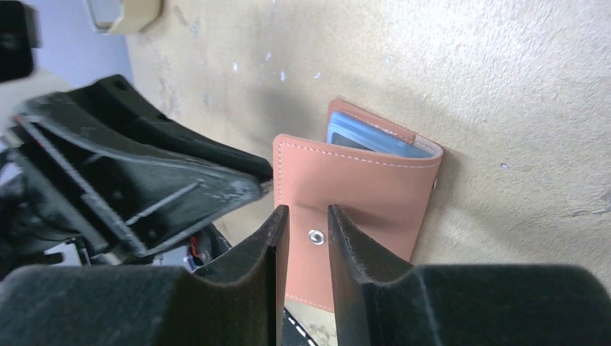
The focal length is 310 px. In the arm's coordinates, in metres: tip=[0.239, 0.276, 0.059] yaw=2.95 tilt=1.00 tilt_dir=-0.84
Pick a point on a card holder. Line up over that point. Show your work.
Card holder: pixel (378, 184)
Spot straight below the gripper: (320, 205)
Gap right in the picture: about 0.024 m
Gap up in the picture: about 0.015 m
Picture right, in the arm's axes = (cos(yaw), sin(yaw)) = (cos(2.95), sin(2.95)) = (-0.982, 0.190)
Picture up, in the arm's axes = (-sin(yaw), cos(yaw)) = (-0.190, -0.982)
Move = gap right * picture right + gap up * picture up = 0.024 * (-0.982, 0.190) + 0.015 * (-0.190, -0.982) = (-0.026, -0.010) m
Goal = tip + move = (0.239, 0.276) + (-0.026, -0.010) = (0.213, 0.266) m
Length of the move = sqrt((-0.026)^2 + (-0.010)^2) = 0.028 m
Lined up before the move (within 0.02 m)? 0.028 >= 0.02, so no
